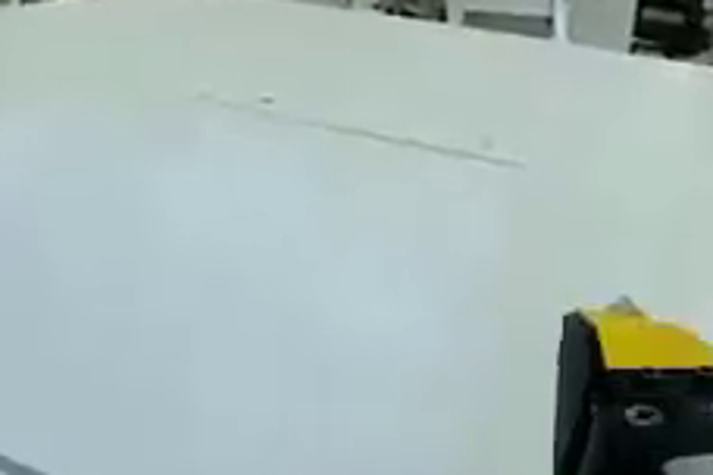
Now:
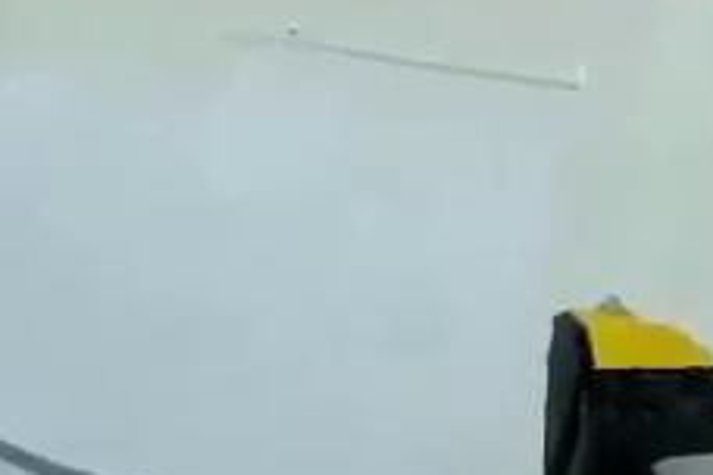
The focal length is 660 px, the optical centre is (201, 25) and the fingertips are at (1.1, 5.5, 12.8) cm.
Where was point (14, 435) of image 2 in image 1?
[2, 447]
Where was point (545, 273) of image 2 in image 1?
[505, 328]
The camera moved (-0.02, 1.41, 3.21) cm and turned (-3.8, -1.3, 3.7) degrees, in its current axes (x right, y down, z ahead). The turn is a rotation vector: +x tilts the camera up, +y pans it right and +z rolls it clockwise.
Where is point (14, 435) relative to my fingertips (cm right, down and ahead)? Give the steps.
Same point in image 1: (2, 447)
Lens distortion: too large to triangulate
Depth by eye ~ 15.2 cm
Right of the camera ~ -5.2 cm
Down from the camera ~ 11.4 cm
Offset = (right, down, depth) - fingertips = (-5.2, 11.4, 15.2) - (1.1, 5.5, 12.8) = (-6.3, 5.9, 2.4) cm
Would closing now pinch that exact spot? no
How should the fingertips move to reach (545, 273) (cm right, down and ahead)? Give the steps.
Same point in image 1: (505, 328)
Lens distortion: too large to triangulate
Depth by eye ~ 21.7 cm
Right of the camera ~ 13.3 cm
Down from the camera ~ 9.6 cm
Offset = (right, down, depth) - fingertips = (13.3, 9.6, 21.7) - (1.1, 5.5, 12.8) = (12.2, 4.1, 8.9) cm
Would closing now pinch that exact spot? no
